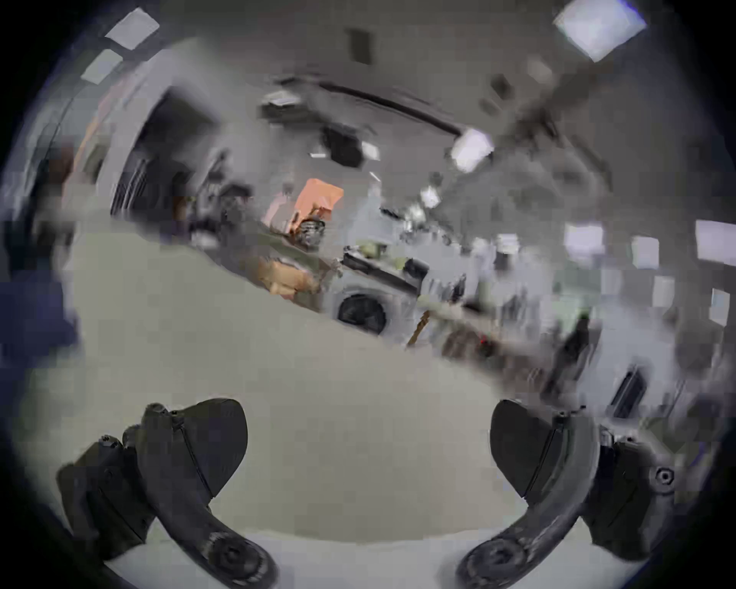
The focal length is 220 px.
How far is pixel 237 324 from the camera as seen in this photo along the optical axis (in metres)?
0.592

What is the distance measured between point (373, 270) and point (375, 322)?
0.376 m

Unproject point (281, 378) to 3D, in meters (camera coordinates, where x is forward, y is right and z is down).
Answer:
(0.470, -0.205, 0.200)

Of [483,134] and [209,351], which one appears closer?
[209,351]

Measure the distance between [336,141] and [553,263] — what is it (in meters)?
7.211

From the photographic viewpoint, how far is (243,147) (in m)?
4.125

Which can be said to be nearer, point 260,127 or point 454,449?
point 454,449

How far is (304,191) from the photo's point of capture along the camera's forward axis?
6324mm

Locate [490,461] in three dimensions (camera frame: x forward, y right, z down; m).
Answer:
(0.374, 0.302, 0.411)

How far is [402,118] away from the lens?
5.085 meters

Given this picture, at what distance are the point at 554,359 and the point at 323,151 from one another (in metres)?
7.517

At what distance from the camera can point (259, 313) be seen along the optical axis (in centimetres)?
74.2

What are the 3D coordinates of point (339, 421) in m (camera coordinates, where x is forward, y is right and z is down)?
(0.412, -0.059, 0.269)

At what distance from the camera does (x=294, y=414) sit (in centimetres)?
38.0

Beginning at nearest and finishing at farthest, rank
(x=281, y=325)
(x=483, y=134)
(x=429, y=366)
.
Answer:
(x=281, y=325) → (x=429, y=366) → (x=483, y=134)

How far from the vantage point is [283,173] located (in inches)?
208.98

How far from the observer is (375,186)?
6187 mm

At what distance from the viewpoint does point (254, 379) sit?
1.383 ft

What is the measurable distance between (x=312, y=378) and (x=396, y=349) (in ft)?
1.641

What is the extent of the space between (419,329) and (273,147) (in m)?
6.675

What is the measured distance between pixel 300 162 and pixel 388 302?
20.198 feet

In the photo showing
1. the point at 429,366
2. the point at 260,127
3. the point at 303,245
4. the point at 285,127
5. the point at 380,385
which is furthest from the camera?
the point at 285,127
